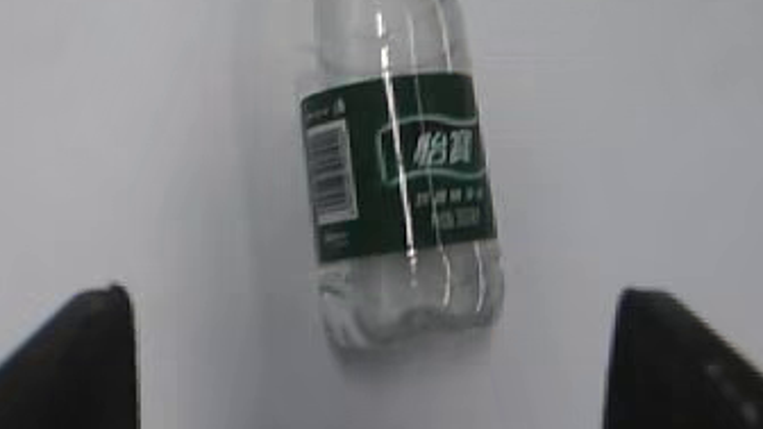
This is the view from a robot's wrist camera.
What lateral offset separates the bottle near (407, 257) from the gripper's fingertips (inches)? Right by 0.6 inches
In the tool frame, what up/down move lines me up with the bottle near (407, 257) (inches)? Down by 3.9 inches
